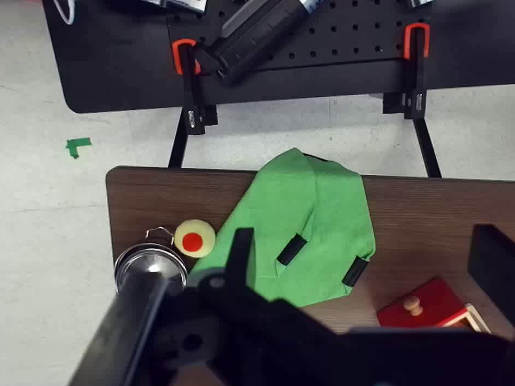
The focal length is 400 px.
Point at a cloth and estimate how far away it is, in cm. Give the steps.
Position in the image: (276, 196)
Edges: (239, 201), (359, 276)
Apparent size = sqrt((359 - 239)**2 + (276 - 201)**2) = 142 px
Physical size ~ 20.9 cm
Distance = focal length * physical size / apparent size = 400 * 20.9 / 142 = 58.9 cm
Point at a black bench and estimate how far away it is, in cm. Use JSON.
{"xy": [117, 82], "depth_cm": 51.2}
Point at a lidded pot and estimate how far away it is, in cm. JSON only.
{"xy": [152, 262], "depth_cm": 56.6}
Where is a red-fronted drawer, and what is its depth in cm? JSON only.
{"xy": [434, 296], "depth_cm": 56.6}
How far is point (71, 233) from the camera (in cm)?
138.5
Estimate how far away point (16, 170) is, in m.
1.307
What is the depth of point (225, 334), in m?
0.101
